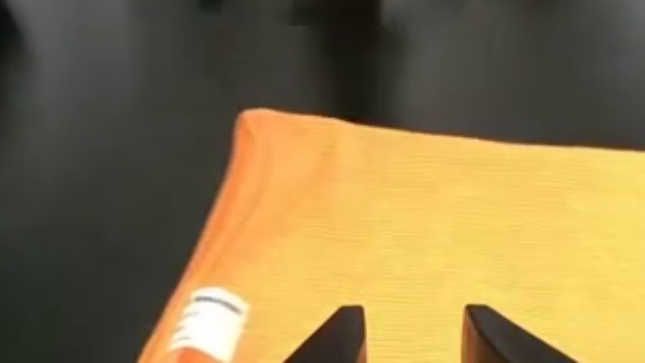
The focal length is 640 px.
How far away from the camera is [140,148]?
12.14 inches

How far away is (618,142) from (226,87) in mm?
199

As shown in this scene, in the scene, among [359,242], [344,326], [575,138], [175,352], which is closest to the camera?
[344,326]

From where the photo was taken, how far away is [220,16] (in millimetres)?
408

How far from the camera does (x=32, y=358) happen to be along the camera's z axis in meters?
0.219

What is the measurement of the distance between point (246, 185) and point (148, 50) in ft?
0.473

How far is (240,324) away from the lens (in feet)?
0.697

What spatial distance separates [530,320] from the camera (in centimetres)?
21.6

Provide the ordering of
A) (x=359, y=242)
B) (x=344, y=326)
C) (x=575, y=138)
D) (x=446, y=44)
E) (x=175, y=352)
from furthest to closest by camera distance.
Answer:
(x=446, y=44), (x=575, y=138), (x=359, y=242), (x=175, y=352), (x=344, y=326)

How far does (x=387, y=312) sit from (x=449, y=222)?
0.175ft

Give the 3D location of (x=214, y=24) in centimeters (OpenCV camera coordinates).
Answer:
(-6.5, -9.5, 39.9)

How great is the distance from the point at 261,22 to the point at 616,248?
251mm

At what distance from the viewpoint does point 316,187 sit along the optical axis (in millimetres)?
276

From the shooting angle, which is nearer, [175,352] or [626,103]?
[175,352]

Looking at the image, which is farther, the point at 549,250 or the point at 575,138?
the point at 575,138

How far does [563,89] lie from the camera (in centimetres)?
32.8

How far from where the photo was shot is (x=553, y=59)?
351 mm

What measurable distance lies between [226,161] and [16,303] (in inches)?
4.16

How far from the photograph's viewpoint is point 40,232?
10.55 inches

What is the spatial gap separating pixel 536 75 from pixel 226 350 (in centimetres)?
22.9

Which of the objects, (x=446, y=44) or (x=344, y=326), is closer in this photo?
(x=344, y=326)

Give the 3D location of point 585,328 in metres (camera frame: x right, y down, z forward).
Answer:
(0.091, 0.051, 0.212)

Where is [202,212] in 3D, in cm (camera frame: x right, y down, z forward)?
(-5.0, 1.4, 27.1)
